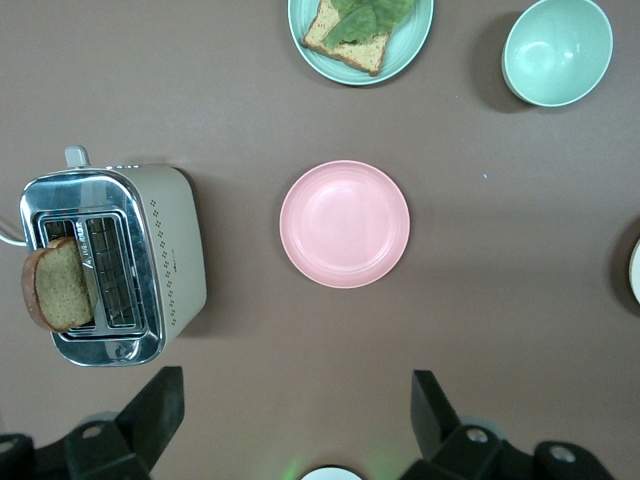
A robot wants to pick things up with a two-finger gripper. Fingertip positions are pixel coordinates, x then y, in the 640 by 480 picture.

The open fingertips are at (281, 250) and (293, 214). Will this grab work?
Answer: No

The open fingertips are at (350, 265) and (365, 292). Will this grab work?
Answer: Yes

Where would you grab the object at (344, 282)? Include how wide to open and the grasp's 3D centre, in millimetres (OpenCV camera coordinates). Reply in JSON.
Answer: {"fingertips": [[389, 225], [414, 225]], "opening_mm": 39, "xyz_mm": [123, -29, 606]}

